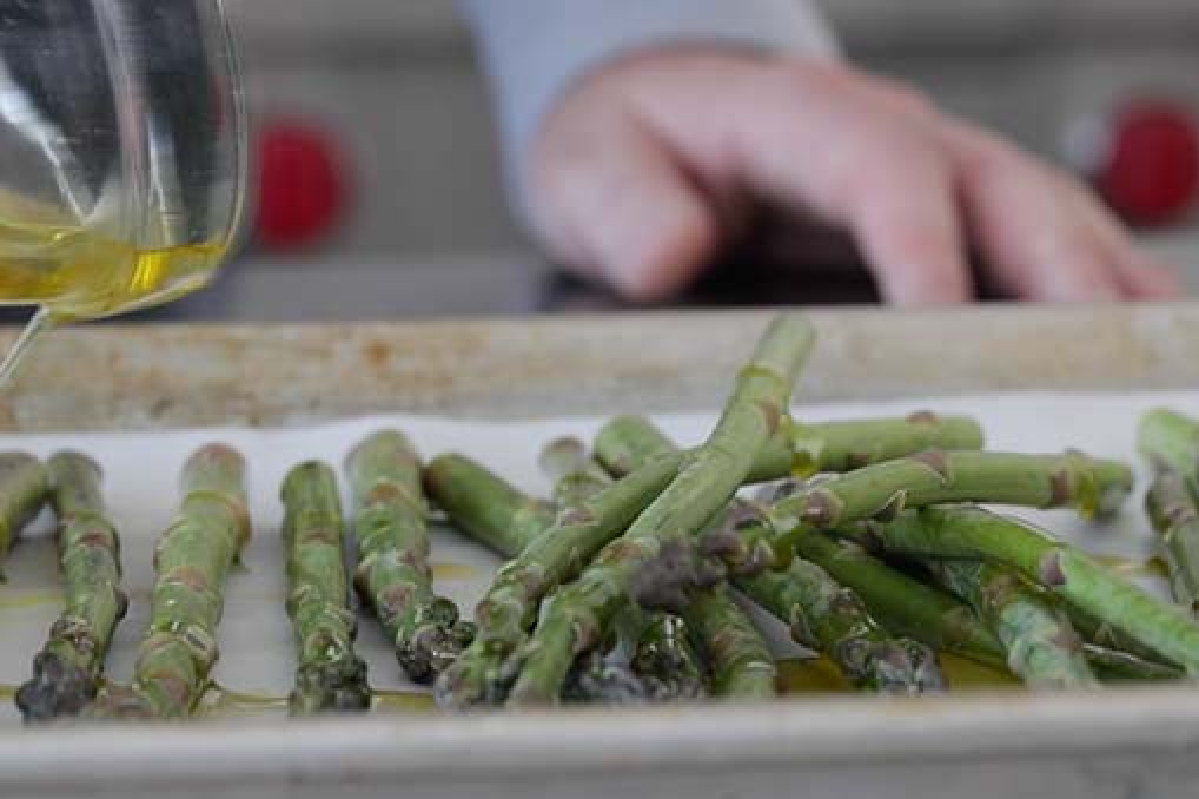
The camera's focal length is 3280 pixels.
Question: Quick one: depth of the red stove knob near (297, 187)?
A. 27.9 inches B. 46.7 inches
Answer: B

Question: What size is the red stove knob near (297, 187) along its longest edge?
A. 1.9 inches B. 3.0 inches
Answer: A

